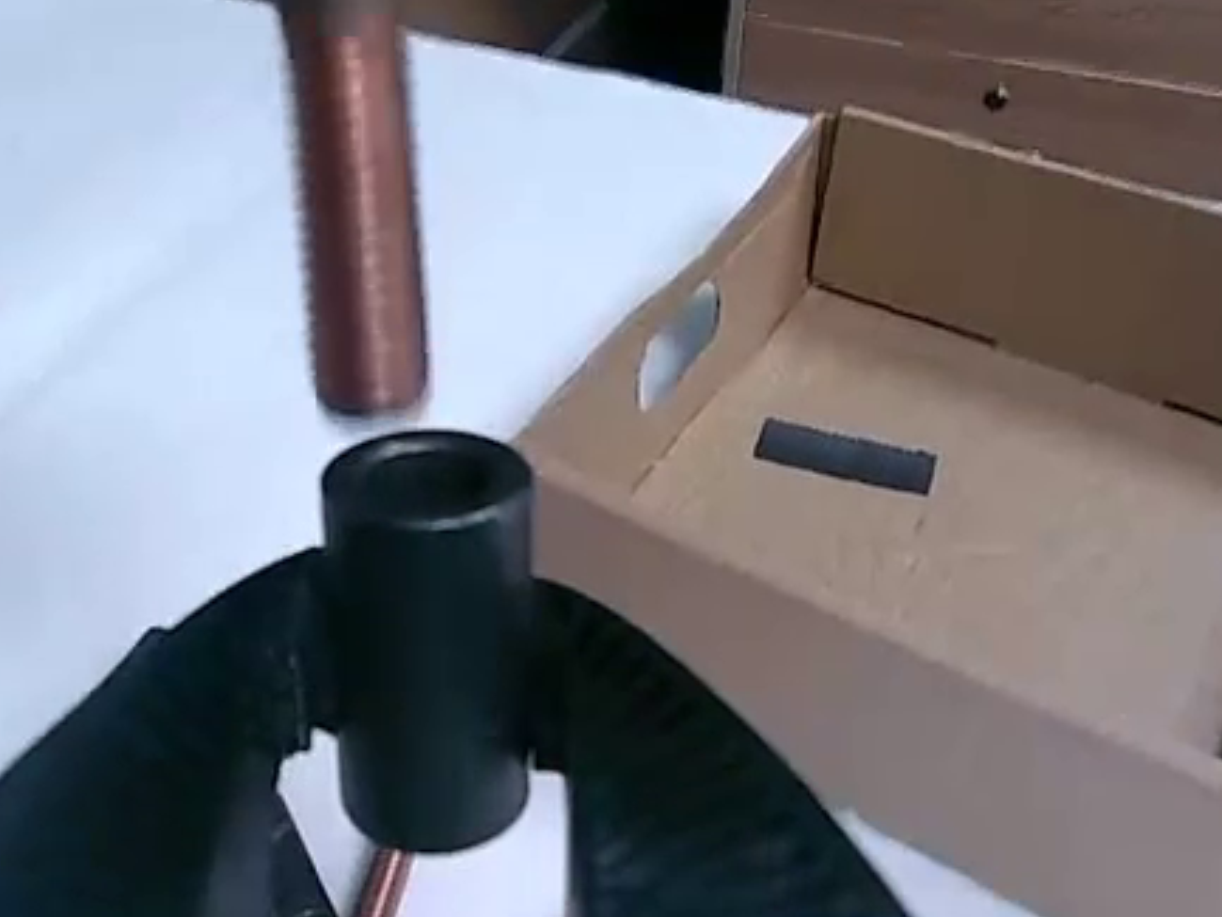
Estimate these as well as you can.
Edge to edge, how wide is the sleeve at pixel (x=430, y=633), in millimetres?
I'd estimate 20 millimetres.
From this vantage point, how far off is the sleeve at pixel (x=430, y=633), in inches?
Around 4.8 inches.
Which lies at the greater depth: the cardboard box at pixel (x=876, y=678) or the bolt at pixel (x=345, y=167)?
The cardboard box sits farther back.
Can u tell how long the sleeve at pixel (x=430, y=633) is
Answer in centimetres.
4.4 centimetres end to end.
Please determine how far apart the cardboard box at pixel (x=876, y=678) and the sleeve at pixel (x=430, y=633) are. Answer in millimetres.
That's roughly 168 millimetres.
